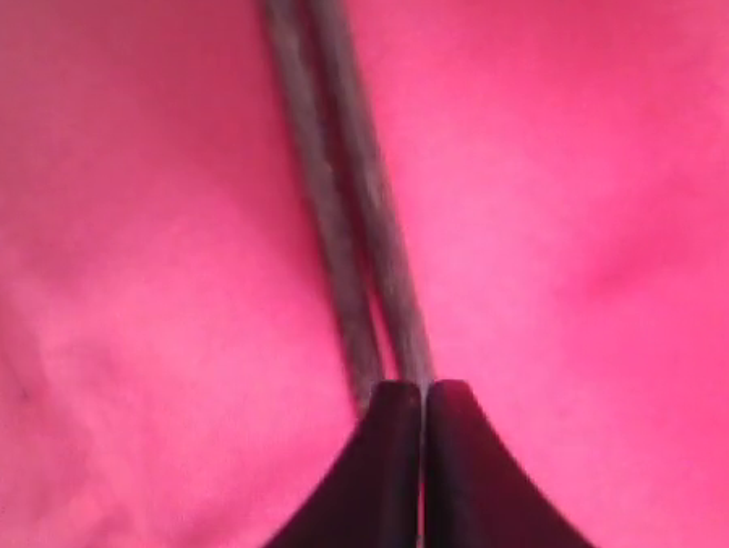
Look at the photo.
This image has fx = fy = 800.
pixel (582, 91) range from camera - 13 cm
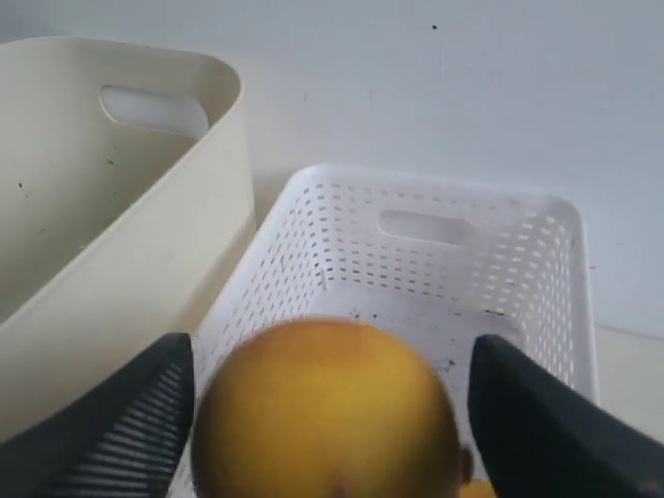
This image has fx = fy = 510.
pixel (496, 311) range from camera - 30 cm
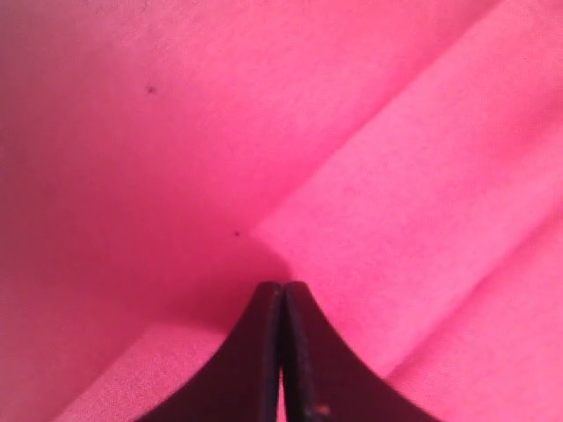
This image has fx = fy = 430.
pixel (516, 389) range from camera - 11 cm
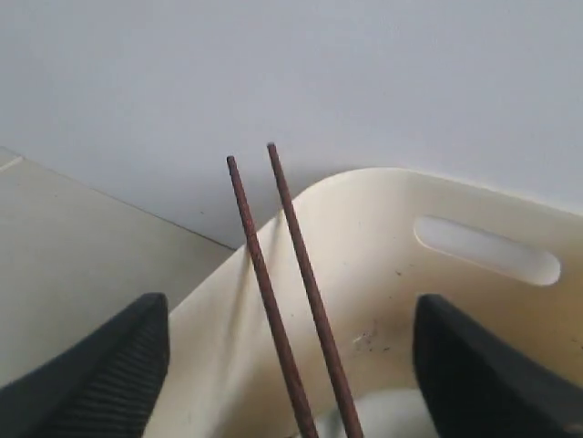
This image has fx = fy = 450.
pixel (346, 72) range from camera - 24 cm
